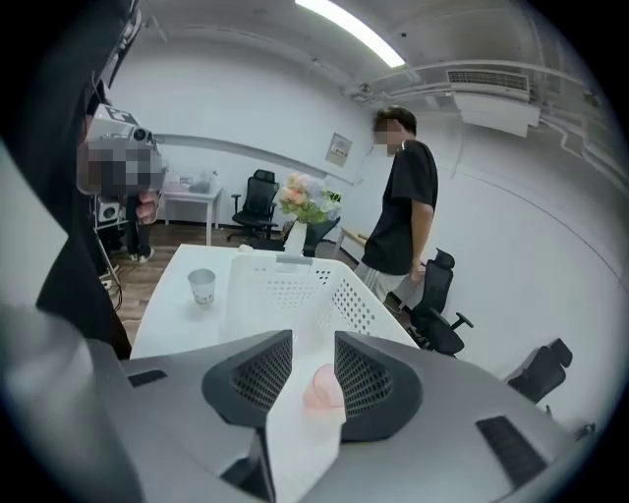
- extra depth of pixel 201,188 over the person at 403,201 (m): 0.8
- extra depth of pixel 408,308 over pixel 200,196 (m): 0.7
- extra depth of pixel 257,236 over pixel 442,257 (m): 1.2
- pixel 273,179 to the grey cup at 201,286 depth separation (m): 1.8
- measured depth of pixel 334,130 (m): 2.2
